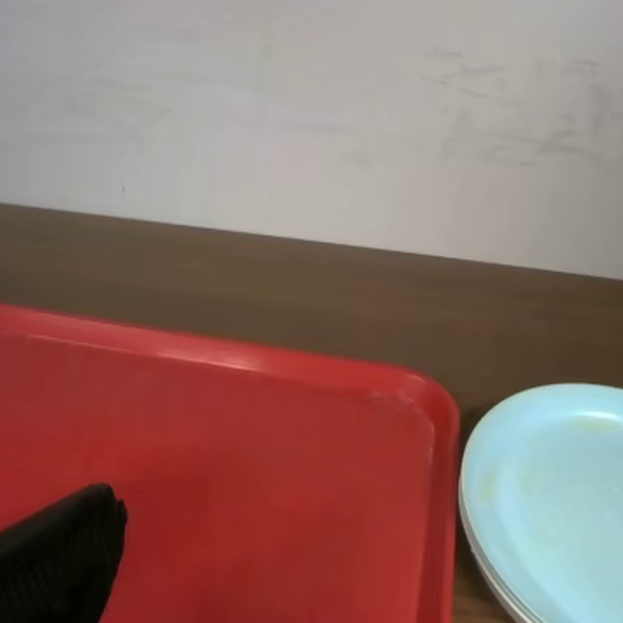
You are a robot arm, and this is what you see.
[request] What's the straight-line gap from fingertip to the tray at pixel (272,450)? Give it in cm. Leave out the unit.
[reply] 25.7
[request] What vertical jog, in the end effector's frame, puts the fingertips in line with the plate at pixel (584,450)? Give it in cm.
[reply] down: 15.3
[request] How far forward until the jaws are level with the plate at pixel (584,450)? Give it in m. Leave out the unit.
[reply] 0.208
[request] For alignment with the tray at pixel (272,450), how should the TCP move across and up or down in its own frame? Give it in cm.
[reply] left: 7.1, then down: 14.6
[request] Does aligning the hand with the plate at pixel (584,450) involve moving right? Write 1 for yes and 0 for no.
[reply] 1
